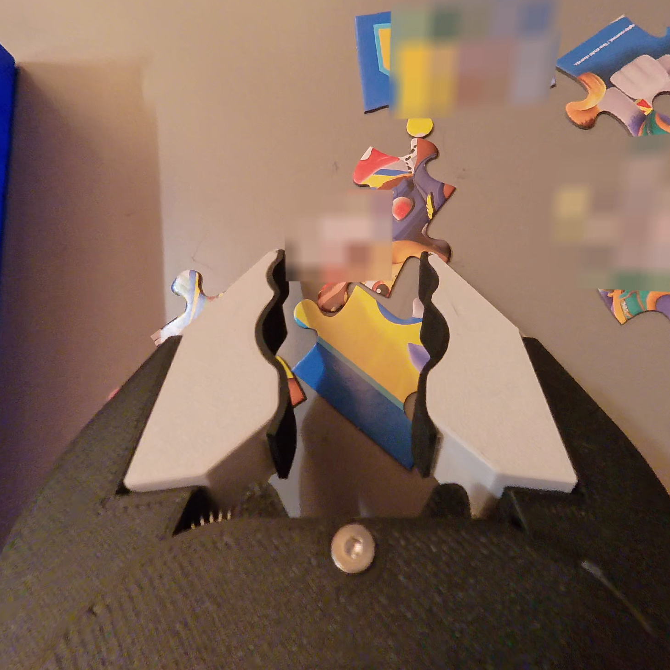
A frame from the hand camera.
point [105, 382] depth value ... 0.165 meters
point [111, 44] vs point [264, 185] nearer ... Point [264, 185]
depth at point [143, 401] ... 0.081 meters
